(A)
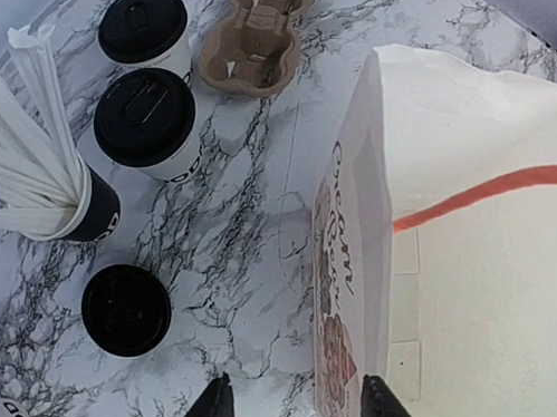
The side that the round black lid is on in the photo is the left.
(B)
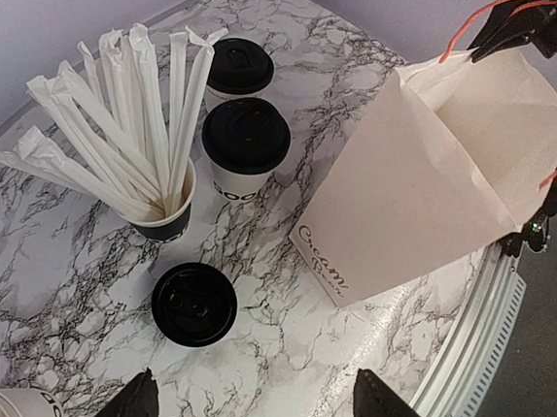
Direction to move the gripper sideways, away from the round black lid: right.
